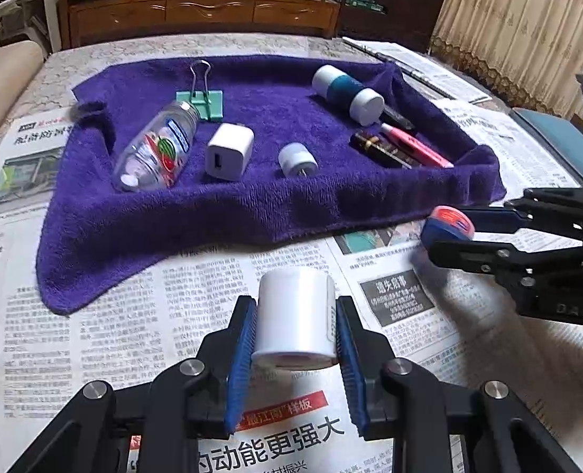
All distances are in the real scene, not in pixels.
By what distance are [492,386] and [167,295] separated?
149 mm

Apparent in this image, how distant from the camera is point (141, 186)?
0.596ft

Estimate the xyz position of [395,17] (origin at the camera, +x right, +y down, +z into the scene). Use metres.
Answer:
(0.851, -1.779, 2.115)

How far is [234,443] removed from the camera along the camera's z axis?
11.8cm

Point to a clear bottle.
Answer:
(157, 152)

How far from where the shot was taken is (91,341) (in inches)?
5.24

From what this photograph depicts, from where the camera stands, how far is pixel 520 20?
154.7 centimetres

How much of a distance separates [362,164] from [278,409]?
200 mm

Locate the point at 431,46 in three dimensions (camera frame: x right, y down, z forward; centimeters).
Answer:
(128.7, -173.1, 241.1)

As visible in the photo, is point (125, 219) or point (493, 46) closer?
point (125, 219)

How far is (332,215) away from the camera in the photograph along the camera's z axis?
7.68 inches

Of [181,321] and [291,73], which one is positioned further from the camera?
[291,73]

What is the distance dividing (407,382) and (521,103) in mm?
2690

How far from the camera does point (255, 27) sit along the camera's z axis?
179.2 cm

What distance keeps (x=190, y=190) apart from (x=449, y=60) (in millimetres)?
3035

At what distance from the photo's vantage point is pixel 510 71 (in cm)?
185.2

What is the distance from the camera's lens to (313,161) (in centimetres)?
21.4

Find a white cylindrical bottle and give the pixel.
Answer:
(297,316)

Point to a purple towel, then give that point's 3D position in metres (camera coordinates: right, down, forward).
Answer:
(273,195), at (-0.010, -0.022, 0.173)

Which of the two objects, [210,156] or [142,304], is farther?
[210,156]
